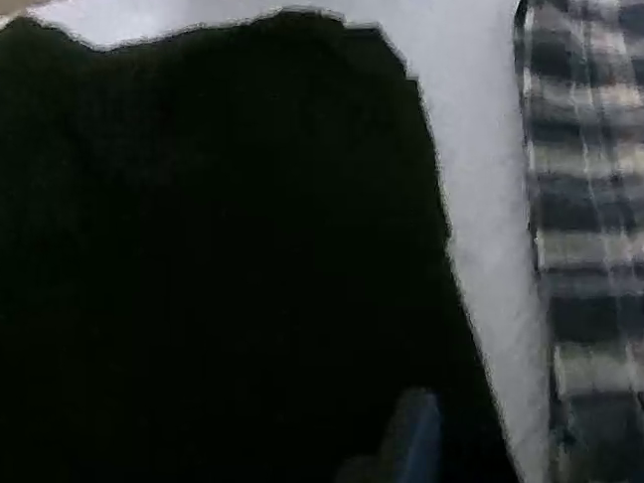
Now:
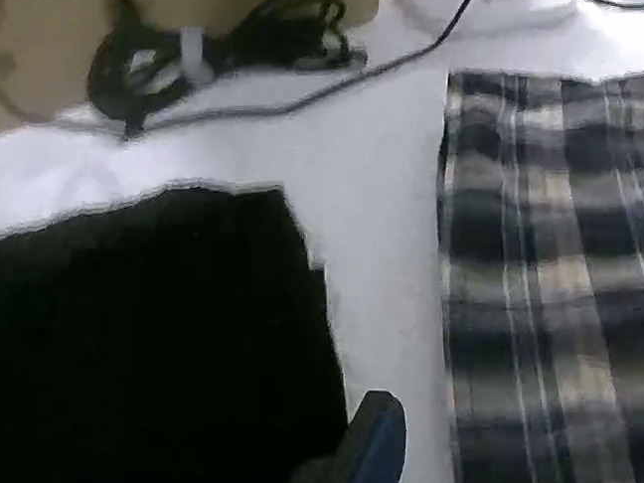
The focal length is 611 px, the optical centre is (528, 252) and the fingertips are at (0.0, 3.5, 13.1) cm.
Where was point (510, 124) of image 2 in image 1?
out of view
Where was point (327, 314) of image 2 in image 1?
[422, 111]
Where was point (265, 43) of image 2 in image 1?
out of view
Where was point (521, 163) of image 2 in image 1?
[585, 21]
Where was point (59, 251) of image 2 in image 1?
[172, 55]
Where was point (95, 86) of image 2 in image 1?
out of view
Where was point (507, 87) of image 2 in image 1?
out of view
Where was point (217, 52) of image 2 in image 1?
out of view
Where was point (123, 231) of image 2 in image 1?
[238, 39]
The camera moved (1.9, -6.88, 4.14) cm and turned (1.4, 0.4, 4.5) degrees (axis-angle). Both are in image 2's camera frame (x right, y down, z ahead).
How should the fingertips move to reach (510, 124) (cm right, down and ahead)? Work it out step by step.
In image 1: out of view, so can't triangulate
Estimated depth ≈ 24.8 cm
Right of the camera = (x - centre x) × depth / focal length = (510 - 528) × 24.8 / 611 = -0.7 cm
Down from the camera = (y - centre y) × depth / focal length = (124 - 252) × 24.8 / 611 = -5.2 cm
From the fingertips = (right, down, depth) - fingertips = (-0.7, -5.2, 24.8) - (0.0, 3.5, 13.1) = (-0.7, -8.7, 11.7) cm
Would the fingertips close on that exact spot? no
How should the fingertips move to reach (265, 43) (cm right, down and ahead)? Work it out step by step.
In image 1: out of view, so can't triangulate
Estimated depth ≈ 28.3 cm
Right of the camera ≈ -13.6 cm
Down from the camera ≈ -10.9 cm
From the fingertips = (right, down, depth) - fingertips = (-13.6, -10.9, 28.3) - (0.0, 3.5, 13.1) = (-13.6, -14.4, 15.2) cm
Would the fingertips close on that exact spot? no
